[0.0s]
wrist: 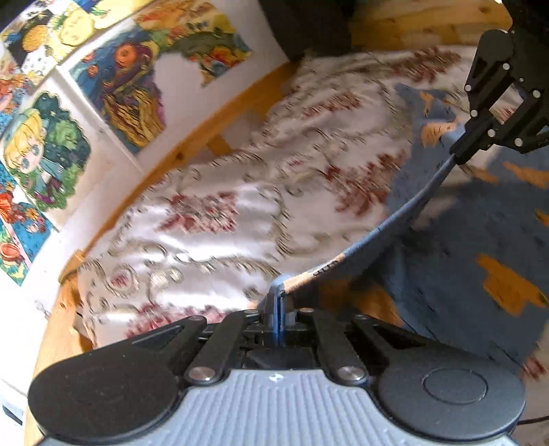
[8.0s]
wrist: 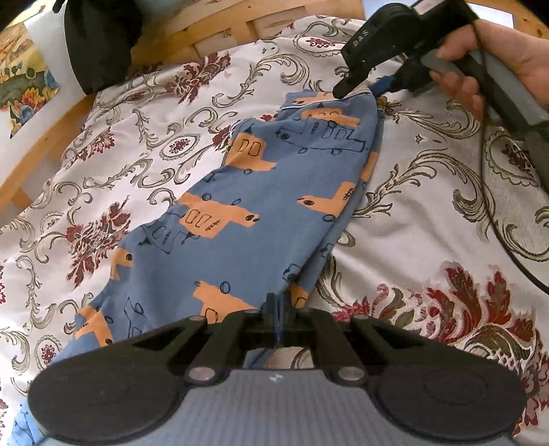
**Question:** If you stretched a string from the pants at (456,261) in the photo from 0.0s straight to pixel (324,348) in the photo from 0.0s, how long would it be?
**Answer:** Straight line: 22 cm.

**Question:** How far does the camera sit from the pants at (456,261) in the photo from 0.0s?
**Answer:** 21 cm.

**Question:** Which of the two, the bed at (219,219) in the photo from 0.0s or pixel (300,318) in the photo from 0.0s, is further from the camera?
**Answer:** The bed at (219,219) in the photo from 0.0s is deeper.

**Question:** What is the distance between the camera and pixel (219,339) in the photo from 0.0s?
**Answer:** Its depth is about 8 cm.

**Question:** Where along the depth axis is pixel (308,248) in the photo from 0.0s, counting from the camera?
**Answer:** Close to 35 cm.

